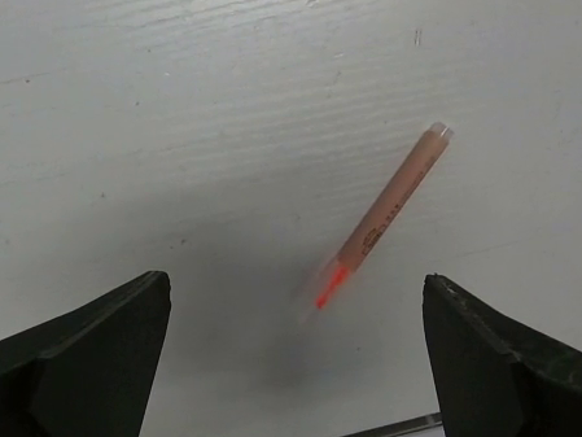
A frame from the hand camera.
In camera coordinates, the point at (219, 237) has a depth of 25cm.
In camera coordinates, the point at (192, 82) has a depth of 23cm.
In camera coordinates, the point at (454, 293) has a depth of 12cm.
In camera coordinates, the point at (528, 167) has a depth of 25cm.
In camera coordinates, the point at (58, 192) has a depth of 24cm.
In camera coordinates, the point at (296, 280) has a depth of 26cm.
